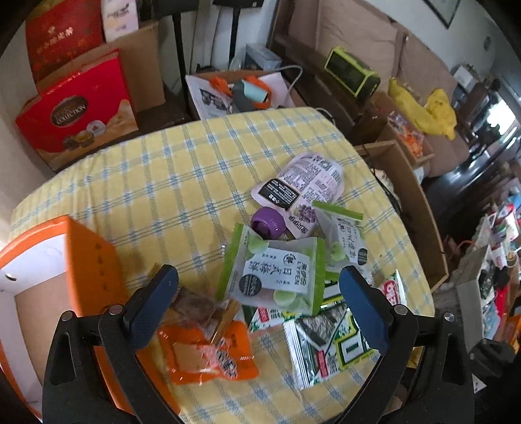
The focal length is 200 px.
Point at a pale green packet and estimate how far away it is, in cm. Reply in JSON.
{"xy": [272, 274], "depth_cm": 14.6}
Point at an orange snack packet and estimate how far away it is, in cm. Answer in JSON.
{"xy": [192, 358], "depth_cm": 12.4}
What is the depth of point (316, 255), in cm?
15.8
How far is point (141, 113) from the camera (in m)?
0.48
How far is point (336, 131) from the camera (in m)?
0.29
